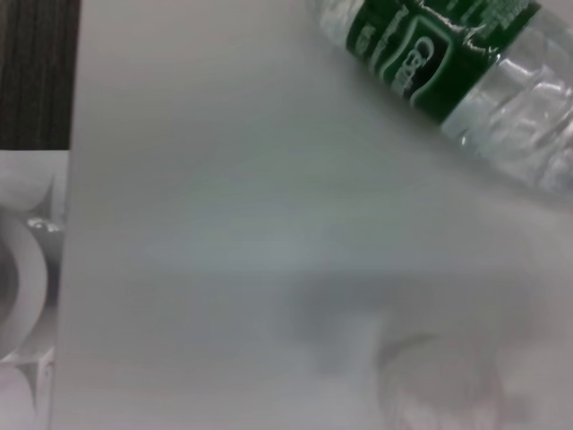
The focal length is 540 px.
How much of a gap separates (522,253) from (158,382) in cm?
17.1

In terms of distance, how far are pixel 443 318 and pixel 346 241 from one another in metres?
0.054

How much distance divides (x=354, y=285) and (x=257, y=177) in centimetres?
6.7

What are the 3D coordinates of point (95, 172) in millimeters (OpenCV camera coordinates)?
(-92, -21, 256)

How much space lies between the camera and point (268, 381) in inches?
9.37

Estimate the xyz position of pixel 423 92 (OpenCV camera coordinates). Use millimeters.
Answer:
(53, -50, 221)

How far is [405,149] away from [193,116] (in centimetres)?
10.1

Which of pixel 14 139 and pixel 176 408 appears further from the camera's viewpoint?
pixel 14 139

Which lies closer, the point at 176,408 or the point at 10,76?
the point at 176,408

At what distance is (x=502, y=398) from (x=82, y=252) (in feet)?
0.644

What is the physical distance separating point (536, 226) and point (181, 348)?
0.168m

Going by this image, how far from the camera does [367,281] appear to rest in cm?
24.4

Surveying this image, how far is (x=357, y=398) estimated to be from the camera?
0.236m

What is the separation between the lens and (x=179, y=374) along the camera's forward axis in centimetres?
24.0

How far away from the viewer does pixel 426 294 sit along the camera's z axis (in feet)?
0.795

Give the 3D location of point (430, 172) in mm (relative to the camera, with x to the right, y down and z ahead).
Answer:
(64, -20, 251)

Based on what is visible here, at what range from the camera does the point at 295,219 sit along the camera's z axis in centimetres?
25.0

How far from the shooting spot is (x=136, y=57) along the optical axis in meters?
0.267

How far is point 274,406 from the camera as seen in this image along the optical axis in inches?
9.30

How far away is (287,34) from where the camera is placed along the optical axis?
0.871 feet

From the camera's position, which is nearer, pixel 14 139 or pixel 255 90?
pixel 255 90
